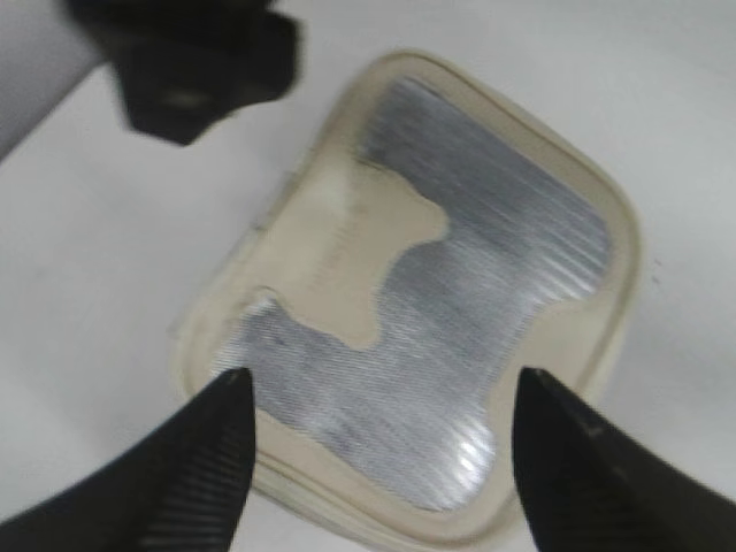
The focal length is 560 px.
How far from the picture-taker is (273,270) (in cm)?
36.2

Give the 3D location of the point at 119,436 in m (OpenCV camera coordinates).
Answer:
(-0.157, 0.113, 0.359)

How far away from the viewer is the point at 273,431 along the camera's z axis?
33.7cm

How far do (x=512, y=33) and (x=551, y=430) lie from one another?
358 mm

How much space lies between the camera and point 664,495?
73mm

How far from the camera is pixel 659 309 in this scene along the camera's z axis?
354mm

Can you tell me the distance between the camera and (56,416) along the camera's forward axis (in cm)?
36.4

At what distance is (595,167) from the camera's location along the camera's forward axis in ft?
1.20

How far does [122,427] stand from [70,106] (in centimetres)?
22.7

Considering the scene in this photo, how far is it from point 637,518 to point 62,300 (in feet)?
1.28

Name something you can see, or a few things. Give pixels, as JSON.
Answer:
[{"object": "lid", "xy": [482, 286]}]

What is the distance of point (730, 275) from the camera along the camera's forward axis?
1.168 feet

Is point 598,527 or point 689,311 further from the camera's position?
point 689,311

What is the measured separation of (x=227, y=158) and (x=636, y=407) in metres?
0.31

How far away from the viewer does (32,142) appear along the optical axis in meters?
0.40

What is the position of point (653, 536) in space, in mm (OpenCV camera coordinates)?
(32, 31, 64)

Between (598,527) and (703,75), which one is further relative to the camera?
(703,75)
